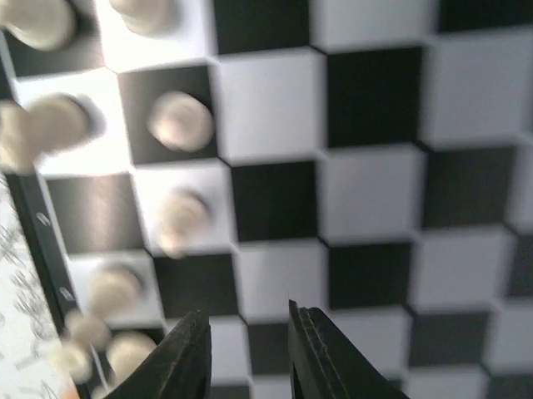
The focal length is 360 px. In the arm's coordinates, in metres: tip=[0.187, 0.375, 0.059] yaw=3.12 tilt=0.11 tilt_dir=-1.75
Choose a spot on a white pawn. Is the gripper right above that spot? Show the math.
White pawn: pixel (39, 20)
Going straight down, the gripper lands at: (257, 261)
Error right in the image ≈ -0.058 m
Error up in the image ≈ 0.079 m
Image right, in the arm's axes = (cos(yaw), sin(yaw)) = (cos(3.12), sin(3.12)) = (-1.000, 0.022)
Image up, in the arm's axes = (-sin(yaw), cos(yaw)) = (-0.022, -1.000)
Move = error right × image right + error up × image up = -0.058 × (-1.000, 0.022) + 0.079 × (-0.022, -1.000) = (0.056, -0.080) m
New position = tip + move = (0.187, 0.375) + (0.056, -0.080) = (0.243, 0.295) m
Distance to move = √(0.056² + (-0.080)²) = 0.098 m
Lined up (within 0.02 m)? 0.098 ≥ 0.02, so no
